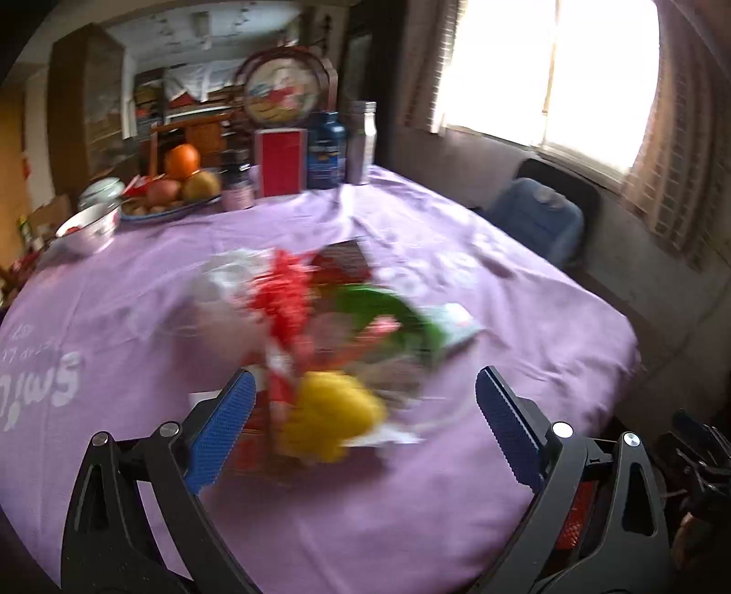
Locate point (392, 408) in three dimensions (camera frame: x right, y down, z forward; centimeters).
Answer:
(1.8, 7.9, 18.1)

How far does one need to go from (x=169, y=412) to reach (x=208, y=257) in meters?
0.232

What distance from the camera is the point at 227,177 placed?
428 millimetres

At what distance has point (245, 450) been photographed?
132 mm

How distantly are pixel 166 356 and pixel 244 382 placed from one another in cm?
17.4

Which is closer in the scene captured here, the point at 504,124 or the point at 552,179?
the point at 552,179

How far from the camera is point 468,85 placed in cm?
107.0

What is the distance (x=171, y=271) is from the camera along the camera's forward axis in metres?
0.303

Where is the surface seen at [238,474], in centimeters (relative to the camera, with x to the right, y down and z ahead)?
(-8.1, 11.5, 13.7)

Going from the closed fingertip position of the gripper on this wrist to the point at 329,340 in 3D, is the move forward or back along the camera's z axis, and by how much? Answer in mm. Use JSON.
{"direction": "forward", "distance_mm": 43}

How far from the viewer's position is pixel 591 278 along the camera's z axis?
874 millimetres

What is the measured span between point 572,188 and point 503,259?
78.4 centimetres

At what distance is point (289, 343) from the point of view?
6.84 inches

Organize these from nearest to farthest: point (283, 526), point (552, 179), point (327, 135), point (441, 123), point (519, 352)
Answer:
point (283, 526) → point (519, 352) → point (327, 135) → point (552, 179) → point (441, 123)

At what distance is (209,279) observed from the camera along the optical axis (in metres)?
0.225

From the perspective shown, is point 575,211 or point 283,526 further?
point 575,211

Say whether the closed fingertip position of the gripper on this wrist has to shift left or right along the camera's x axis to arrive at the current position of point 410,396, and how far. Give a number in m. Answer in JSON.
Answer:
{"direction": "right", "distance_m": 0.031}

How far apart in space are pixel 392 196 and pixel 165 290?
1.602ft

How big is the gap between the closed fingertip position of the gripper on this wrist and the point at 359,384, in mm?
41

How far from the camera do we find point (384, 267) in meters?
0.355

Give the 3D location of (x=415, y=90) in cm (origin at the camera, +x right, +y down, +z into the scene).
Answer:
(25.1, -102.8, 114.4)

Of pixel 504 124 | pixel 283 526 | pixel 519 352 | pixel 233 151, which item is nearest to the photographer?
pixel 283 526

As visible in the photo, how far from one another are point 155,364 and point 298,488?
6.55 inches

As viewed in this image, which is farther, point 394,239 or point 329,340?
point 394,239

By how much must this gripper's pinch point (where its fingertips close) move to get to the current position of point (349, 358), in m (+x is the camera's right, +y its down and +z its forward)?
(-0.009, 0.004, 0.029)

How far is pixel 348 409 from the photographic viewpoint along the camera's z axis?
0.121 metres

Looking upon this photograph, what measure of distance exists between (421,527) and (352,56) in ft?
7.652
